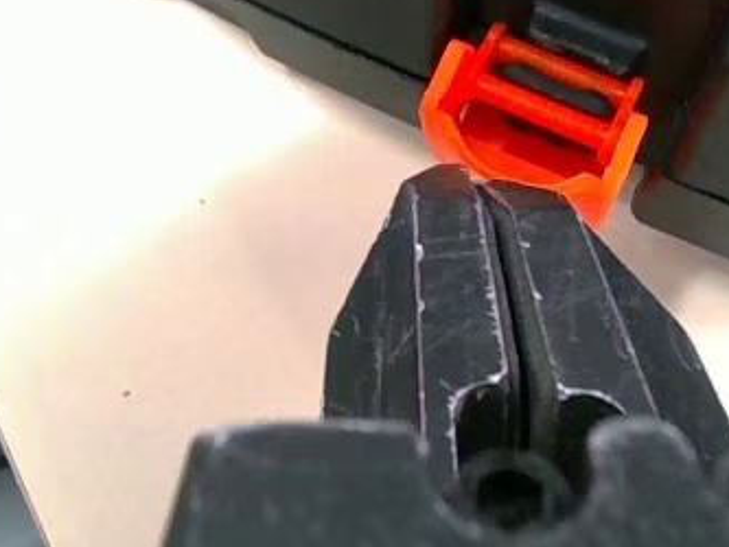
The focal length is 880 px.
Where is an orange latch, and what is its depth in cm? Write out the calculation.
Position in the image: (539, 110)
Endpoints: (434, 73), (633, 159)
Apparent size = √((633 - 434)² + (159 - 73)²) = 217 px
True size ≈ 2.7 cm
Distance = focal length × true size / apparent size = 880 × 2.7 / 217 = 10.9 cm
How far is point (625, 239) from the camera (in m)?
0.143
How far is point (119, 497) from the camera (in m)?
0.136
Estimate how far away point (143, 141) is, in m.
0.161
